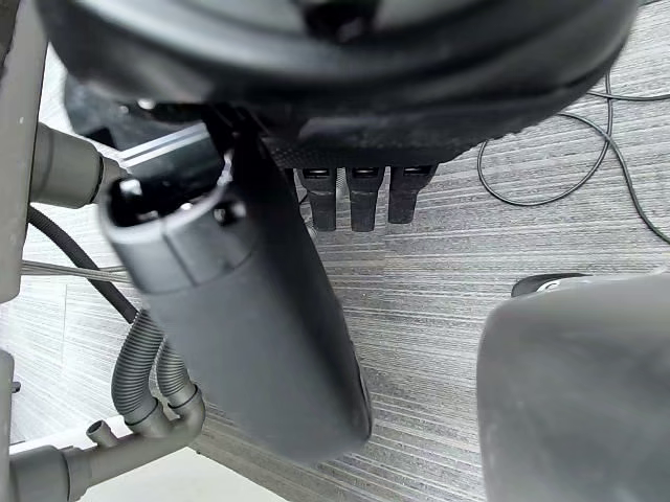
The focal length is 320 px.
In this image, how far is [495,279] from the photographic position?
21.86 inches

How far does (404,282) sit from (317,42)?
626mm

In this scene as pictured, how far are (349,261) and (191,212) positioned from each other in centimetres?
67.6

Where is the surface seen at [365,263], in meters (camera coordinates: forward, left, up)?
(0.697, -0.058, -0.017)

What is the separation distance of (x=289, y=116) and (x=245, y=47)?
0.048 ft

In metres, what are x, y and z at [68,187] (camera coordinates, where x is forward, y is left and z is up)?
(0.322, 0.276, 0.069)

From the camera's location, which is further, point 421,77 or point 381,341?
point 381,341

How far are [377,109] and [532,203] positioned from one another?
0.578m

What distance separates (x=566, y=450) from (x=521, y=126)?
0.362 feet

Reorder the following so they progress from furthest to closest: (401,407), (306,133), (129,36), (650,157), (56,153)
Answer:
(401,407) > (650,157) > (56,153) > (306,133) > (129,36)

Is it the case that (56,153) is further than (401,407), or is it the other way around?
(401,407)

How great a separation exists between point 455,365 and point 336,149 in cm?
59.6

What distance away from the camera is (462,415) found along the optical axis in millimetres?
573

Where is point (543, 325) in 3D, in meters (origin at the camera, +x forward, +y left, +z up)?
(0.119, -0.077, -0.027)

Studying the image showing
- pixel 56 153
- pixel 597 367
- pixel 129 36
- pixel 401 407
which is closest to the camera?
pixel 129 36

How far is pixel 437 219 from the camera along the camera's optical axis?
2.021 feet

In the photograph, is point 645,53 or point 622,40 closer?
point 622,40

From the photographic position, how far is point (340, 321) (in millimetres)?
81

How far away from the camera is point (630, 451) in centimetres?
12.2

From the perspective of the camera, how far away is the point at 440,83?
0.047 meters

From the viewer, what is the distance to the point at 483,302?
565mm

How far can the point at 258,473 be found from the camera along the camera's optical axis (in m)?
0.788

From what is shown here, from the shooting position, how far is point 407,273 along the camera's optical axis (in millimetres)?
643
